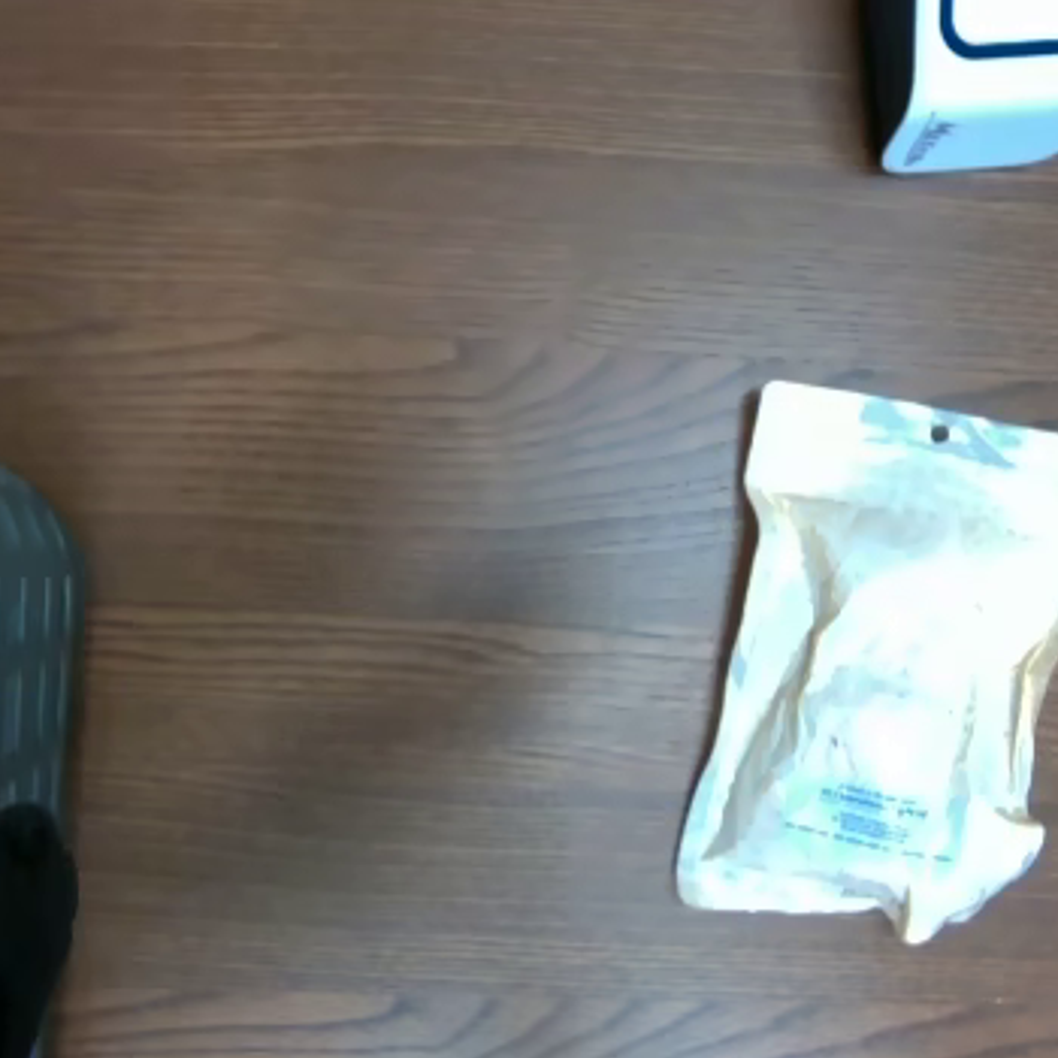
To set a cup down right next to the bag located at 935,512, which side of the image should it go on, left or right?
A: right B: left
A
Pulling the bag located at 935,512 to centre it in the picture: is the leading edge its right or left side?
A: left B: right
A
